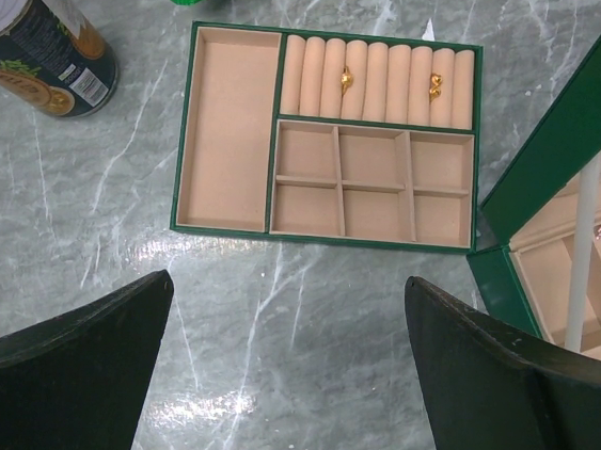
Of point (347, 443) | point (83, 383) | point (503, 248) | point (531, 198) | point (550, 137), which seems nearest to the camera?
point (83, 383)

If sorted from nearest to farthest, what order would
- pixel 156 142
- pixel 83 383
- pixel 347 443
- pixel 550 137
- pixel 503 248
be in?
pixel 83 383, pixel 550 137, pixel 503 248, pixel 347 443, pixel 156 142

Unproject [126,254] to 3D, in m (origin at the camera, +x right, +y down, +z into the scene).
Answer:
(-0.130, 0.022, 0.311)

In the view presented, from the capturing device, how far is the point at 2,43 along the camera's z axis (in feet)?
0.730

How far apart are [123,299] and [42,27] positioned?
0.202 m

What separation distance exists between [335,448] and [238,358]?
0.315 ft

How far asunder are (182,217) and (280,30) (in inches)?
6.21

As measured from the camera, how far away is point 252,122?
1.057ft

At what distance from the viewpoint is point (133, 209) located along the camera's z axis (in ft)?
1.033

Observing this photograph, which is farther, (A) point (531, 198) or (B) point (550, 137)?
(A) point (531, 198)

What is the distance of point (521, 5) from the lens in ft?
1.112

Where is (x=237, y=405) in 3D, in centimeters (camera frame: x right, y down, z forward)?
(-4.6, 13.2, 30.0)

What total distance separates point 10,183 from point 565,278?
0.428 meters

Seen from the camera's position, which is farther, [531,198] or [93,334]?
[531,198]

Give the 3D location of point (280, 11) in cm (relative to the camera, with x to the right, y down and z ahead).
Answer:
(-1.6, -17.0, 33.5)

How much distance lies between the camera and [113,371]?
106 millimetres

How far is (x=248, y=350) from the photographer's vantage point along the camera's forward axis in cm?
30.5

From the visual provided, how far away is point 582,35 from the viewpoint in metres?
0.337

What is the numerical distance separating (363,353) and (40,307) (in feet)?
0.792

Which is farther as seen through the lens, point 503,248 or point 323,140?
point 323,140

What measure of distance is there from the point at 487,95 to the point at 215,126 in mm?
215

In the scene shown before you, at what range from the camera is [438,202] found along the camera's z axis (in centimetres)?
31.5

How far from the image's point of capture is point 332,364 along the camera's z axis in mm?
305
